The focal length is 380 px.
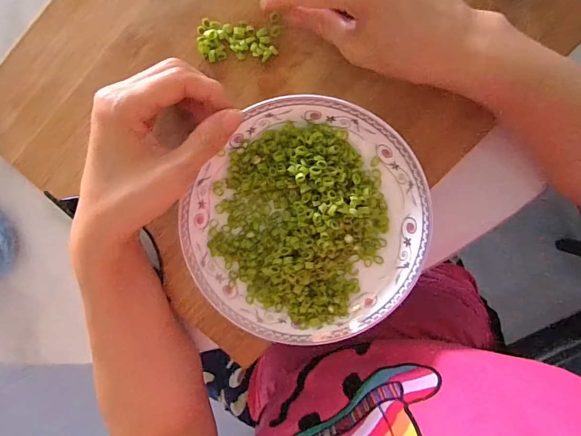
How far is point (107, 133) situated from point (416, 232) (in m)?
0.210

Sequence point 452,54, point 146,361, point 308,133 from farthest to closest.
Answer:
point 146,361 > point 308,133 > point 452,54

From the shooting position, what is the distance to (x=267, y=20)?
0.900 ft

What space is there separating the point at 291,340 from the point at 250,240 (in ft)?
0.263

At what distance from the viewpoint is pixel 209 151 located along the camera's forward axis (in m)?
0.235

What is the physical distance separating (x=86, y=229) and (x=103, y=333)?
84 mm

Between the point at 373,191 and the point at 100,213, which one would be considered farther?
the point at 373,191

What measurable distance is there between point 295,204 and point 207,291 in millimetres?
90

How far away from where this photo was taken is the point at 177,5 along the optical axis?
10.86 inches

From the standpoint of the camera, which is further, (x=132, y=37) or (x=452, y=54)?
(x=132, y=37)

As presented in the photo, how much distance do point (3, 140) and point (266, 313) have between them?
0.783 feet

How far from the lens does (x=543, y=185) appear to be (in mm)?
305

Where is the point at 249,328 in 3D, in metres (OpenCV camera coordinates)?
(-0.030, 0.082, 0.283)

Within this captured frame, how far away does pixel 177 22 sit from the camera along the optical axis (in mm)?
278

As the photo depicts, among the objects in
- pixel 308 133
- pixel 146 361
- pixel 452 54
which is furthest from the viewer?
pixel 146 361

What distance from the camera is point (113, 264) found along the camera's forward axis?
0.834ft

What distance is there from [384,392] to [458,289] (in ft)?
0.803

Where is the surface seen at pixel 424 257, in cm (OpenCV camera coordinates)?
(9.6, 2.8, 26.8)

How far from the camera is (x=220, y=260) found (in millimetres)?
292

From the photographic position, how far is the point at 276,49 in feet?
0.907

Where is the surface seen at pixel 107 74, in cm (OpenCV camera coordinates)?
(-13.5, -10.6, 28.7)

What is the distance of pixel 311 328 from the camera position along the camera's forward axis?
0.950ft

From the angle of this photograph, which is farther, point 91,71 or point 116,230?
point 91,71
